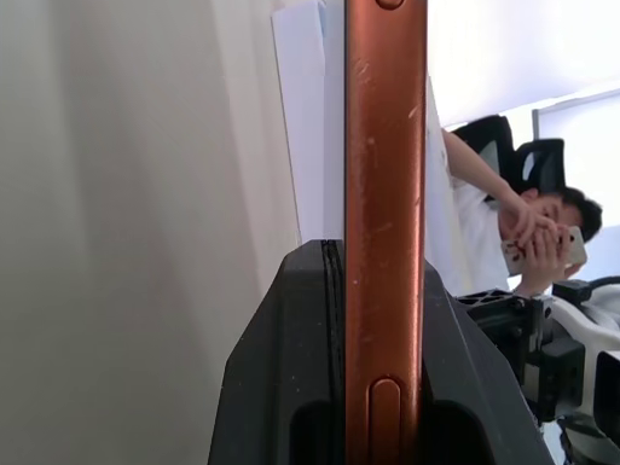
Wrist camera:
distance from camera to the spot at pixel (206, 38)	16.1 centimeters
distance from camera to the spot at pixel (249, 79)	18.5 centimeters
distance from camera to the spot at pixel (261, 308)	7.4 centimeters
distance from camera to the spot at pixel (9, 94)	8.7 centimeters
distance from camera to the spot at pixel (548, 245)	103.8 centimeters
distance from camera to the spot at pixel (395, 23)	5.6 centimeters
